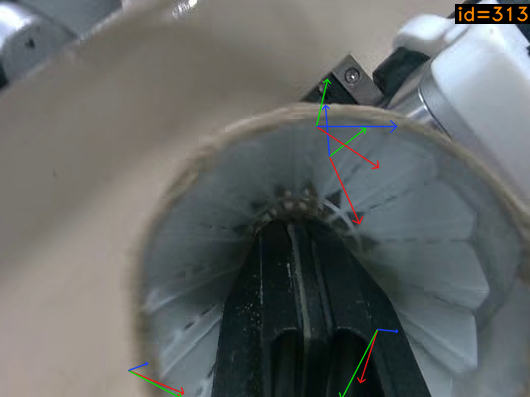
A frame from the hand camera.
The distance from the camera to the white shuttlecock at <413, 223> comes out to 7.5 cm.
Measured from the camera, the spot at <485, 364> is 6.7 cm away.
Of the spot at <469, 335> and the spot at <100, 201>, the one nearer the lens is the spot at <469, 335>.
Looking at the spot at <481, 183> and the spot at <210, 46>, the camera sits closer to the spot at <481, 183>.
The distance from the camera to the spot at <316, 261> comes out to 7.1 cm.
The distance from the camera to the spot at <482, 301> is 6.8 cm.
